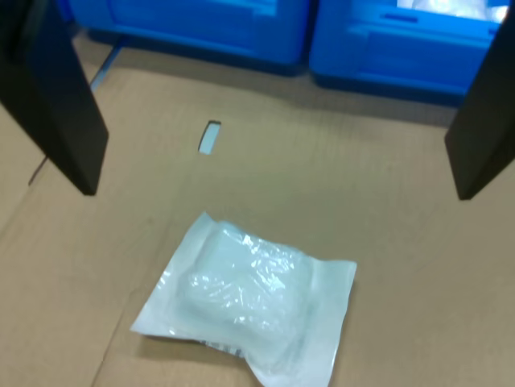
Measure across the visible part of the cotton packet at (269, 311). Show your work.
True size ≈ 8.4 cm
Edge pixels: (162, 276), (340, 334)
Size in the image = √((340 - 162)² + (334 - 276)²) = 187 px
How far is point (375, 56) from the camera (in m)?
0.29
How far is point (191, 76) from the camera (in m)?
0.33
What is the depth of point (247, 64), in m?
0.34
